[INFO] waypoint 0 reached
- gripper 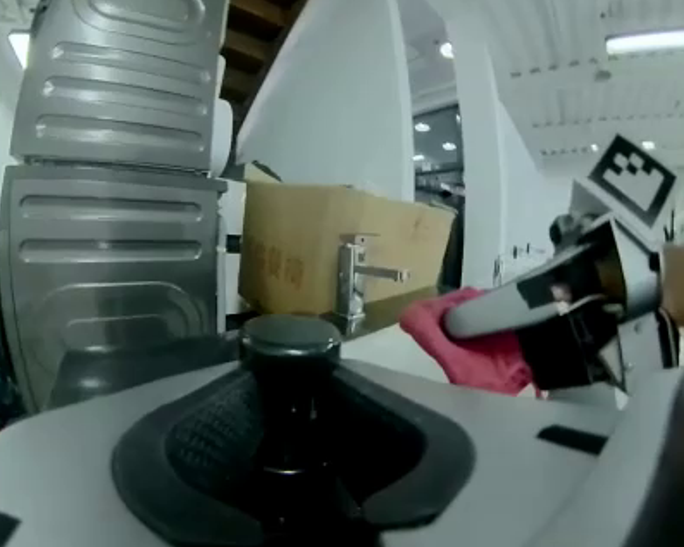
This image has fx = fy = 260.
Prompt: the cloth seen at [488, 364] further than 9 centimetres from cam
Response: Yes

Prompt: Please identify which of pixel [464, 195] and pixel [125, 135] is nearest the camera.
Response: Pixel [125, 135]

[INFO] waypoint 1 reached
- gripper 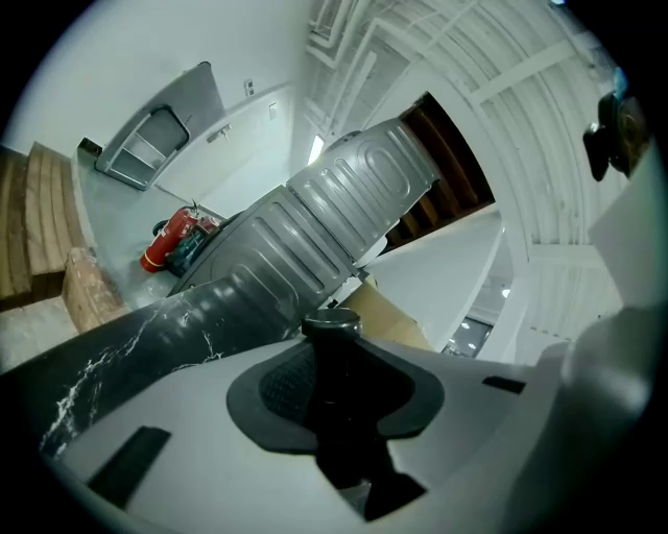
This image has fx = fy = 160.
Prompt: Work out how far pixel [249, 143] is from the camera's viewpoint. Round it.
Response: 186 centimetres

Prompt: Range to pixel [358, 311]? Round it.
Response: 76 centimetres

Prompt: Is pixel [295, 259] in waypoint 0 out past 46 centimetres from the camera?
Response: Yes

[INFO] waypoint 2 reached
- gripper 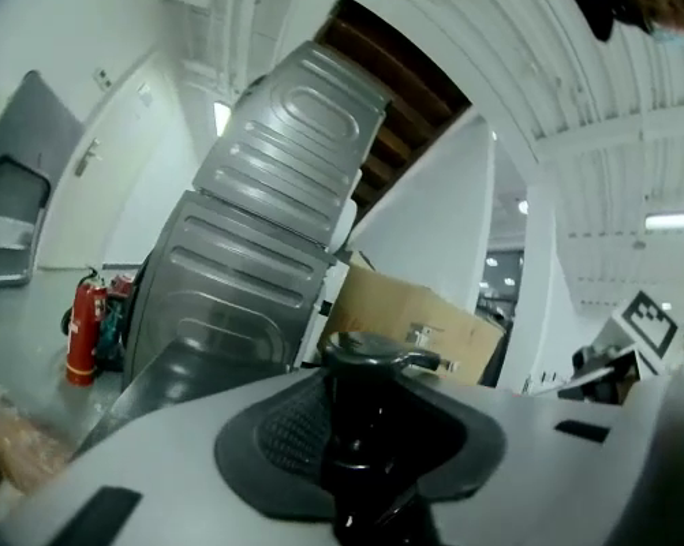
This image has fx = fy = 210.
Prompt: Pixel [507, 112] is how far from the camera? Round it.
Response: 102 centimetres

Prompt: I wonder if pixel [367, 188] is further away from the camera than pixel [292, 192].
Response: Yes

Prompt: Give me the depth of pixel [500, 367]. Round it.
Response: 133 centimetres

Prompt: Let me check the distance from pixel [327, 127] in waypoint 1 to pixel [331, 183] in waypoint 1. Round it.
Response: 213 centimetres

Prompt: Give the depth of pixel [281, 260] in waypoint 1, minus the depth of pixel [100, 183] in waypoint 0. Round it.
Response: 25 centimetres

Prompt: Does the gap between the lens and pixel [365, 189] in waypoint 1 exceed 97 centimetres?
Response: No

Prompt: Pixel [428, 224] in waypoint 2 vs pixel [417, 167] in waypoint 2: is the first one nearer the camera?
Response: Yes

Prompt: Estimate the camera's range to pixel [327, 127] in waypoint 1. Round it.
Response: 195 centimetres

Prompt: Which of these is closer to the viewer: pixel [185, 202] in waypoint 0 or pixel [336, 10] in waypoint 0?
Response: Pixel [185, 202] in waypoint 0

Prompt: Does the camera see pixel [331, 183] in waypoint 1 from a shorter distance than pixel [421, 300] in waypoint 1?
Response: Yes

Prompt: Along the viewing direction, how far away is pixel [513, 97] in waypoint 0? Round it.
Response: 277 centimetres

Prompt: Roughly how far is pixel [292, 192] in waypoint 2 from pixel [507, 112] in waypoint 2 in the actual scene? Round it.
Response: 172 centimetres

